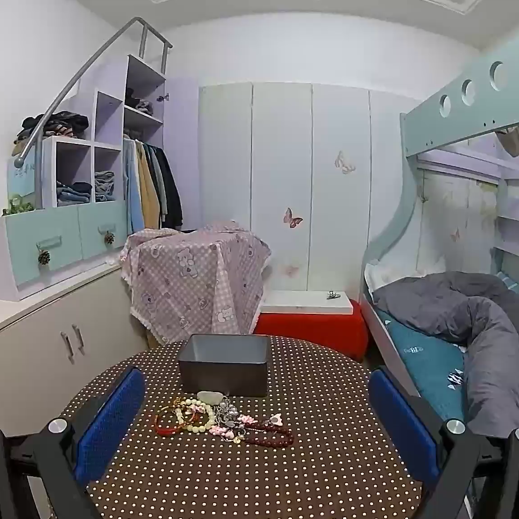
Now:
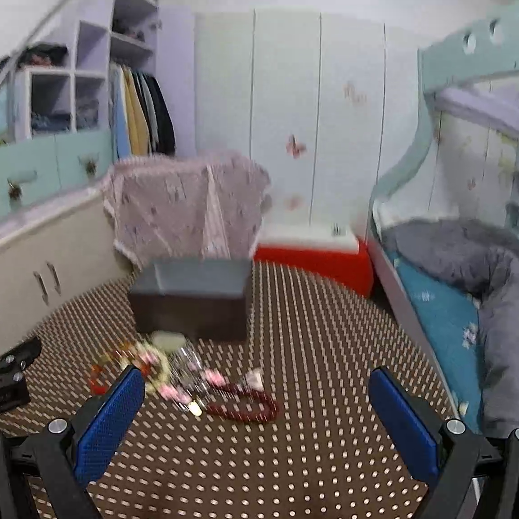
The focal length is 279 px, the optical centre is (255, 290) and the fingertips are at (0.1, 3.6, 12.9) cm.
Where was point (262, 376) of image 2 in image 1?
[281, 418]
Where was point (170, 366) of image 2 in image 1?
[214, 413]
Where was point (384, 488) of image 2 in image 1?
[380, 501]
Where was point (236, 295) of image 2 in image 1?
[260, 361]
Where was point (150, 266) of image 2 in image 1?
[189, 340]
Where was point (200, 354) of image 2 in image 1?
[235, 406]
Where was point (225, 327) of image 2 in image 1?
[252, 386]
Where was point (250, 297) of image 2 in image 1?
[268, 364]
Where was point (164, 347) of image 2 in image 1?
[208, 401]
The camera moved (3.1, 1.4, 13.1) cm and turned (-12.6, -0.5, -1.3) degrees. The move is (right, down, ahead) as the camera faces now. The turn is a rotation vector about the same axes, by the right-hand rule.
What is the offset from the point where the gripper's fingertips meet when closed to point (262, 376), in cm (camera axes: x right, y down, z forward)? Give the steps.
Same point in image 1: (281, 418)
Lens distortion: too large to triangulate
Depth ≈ 27.8 cm
Right of the camera ≈ 0.7 cm
Down from the camera ≈ 8.9 cm
Offset = (right, down, depth) − fingertips = (0.7, 8.9, 27.8) − (0.1, 3.6, 12.9) = (0.6, 5.3, 14.9) cm
Between the fingers? no
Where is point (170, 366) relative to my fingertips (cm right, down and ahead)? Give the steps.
Same point in image 1: (214, 413)
Lens distortion: small
Corrected for the turn = (214, 413) rotated by (12.6, 0.5, 1.3) degrees = (217, 344)
Shift in x = 217 − 170 = 47 px
Pixels from centre = 217 − 255 = -38 px
Depth = (focal length × move right − pixels from centre × move ahead) ÷ shift = (279 × 3.1 − (-38) × 13.1) ÷ 47 = (864.9 − (-497.8)) ÷ 47 = 1362.7 ÷ 47 = 29.0 cm
Right of the camera ≈ -9.3 cm
Down from the camera ≈ 8.3 cm
Offset = (right, down, depth) − fingertips = (-9.3, 8.3, 29.0) − (0.1, 3.6, 12.9) = (-9.4, 4.7, 16.1) cm
Between the fingers? no
